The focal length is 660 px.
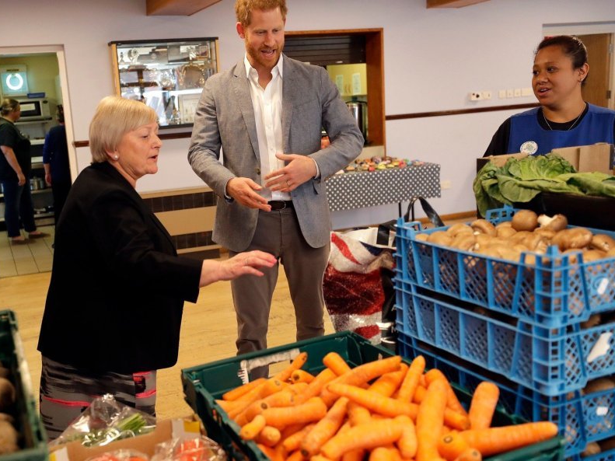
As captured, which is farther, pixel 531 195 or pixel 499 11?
pixel 499 11

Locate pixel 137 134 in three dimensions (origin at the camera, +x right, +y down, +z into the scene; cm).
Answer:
(-52, -29, 199)

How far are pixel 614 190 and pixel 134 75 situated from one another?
5.35m

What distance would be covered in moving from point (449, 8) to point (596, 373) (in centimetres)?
703

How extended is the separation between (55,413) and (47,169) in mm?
6254

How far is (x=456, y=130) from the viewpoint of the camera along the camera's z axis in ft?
26.3

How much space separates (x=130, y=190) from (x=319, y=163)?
0.81 m

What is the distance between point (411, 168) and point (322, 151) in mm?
4467

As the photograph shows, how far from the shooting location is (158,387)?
141 inches

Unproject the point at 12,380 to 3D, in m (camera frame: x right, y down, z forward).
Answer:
(-0.62, 0.32, 1.36)

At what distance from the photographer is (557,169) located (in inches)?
79.0

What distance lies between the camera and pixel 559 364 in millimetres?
1301

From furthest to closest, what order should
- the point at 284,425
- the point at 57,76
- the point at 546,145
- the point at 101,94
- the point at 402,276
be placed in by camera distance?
the point at 57,76
the point at 101,94
the point at 546,145
the point at 402,276
the point at 284,425

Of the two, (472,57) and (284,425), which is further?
(472,57)

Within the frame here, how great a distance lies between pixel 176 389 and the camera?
11.6 ft

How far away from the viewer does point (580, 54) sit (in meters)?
2.60

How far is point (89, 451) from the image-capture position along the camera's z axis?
1.44 metres

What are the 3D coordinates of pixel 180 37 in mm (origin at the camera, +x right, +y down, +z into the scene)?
(-1252, -1905, 6457)

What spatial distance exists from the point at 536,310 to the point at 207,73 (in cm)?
567

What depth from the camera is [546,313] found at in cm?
129

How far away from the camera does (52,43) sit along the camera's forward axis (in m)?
6.05

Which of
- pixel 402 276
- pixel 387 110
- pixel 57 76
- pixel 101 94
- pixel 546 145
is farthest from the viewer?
pixel 57 76

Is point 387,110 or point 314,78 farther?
point 387,110
